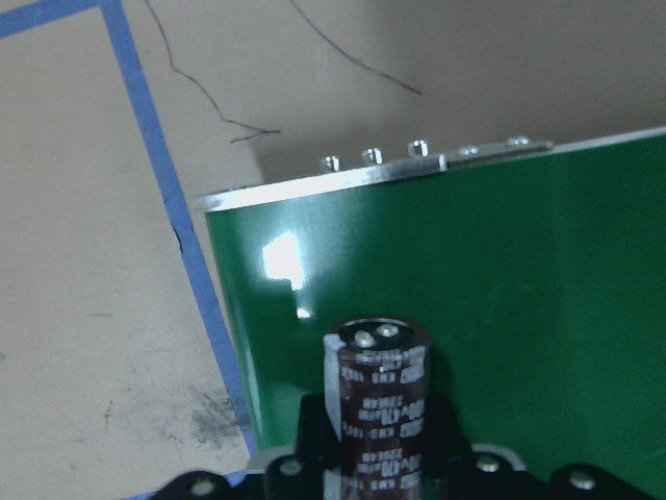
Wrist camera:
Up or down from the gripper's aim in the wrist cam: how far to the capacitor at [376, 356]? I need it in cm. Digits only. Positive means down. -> -3.3
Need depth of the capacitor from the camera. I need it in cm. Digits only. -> 12.7
